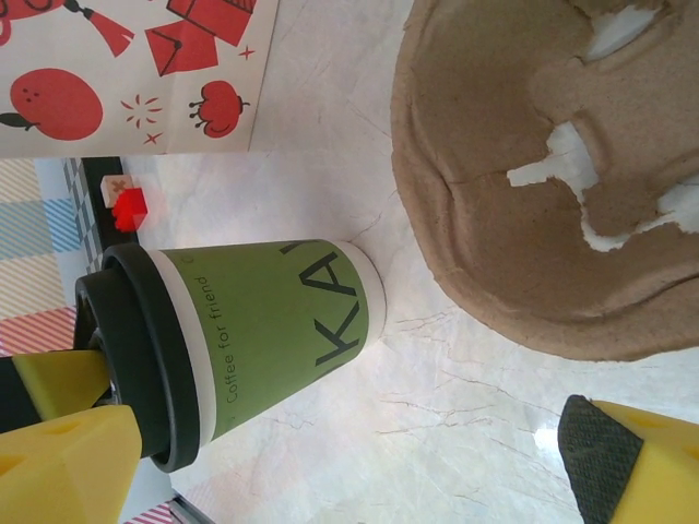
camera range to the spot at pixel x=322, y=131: 227mm
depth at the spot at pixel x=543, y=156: 134mm
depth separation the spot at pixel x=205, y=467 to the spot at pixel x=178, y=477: 115mm
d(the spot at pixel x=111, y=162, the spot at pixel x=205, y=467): 396mm
